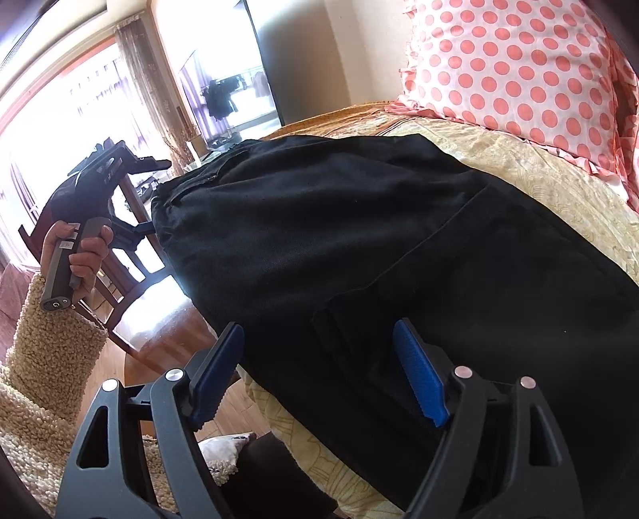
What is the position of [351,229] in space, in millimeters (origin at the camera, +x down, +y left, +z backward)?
(-22, -24, -179)

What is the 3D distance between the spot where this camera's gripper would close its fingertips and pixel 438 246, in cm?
8.5

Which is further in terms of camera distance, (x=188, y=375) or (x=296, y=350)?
(x=296, y=350)

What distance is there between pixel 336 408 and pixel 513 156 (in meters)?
0.352

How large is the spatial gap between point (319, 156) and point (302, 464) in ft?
0.902

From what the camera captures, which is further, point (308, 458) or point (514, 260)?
point (514, 260)

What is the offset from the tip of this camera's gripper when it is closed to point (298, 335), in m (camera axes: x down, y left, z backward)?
(0.005, 0.012, -0.001)

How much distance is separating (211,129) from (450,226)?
11.905 ft

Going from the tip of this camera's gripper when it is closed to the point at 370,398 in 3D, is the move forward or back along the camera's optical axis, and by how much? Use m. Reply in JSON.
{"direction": "back", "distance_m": 0.030}

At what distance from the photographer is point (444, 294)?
0.128m

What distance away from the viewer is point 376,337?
4.64 inches

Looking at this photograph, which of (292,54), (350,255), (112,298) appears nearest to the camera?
(350,255)

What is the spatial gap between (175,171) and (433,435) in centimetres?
334.8

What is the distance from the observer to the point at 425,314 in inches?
4.87

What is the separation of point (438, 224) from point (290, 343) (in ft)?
0.414

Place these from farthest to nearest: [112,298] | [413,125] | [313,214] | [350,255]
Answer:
[112,298] → [413,125] → [313,214] → [350,255]

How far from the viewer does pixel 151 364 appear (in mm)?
818

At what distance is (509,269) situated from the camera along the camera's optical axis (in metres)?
0.126

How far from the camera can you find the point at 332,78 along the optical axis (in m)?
0.671

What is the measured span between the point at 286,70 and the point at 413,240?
879 millimetres

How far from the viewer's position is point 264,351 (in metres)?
0.127

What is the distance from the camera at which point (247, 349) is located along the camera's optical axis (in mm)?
129

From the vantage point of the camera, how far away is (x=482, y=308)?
0.116 meters

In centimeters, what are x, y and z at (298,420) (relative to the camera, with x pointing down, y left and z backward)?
(7.8, 1.0, -10.2)

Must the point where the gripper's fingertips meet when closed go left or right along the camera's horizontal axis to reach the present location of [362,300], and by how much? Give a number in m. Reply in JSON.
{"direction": "right", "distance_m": 0.021}

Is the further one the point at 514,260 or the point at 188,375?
the point at 514,260

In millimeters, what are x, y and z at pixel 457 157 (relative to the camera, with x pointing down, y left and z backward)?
(-125, -169, -247)
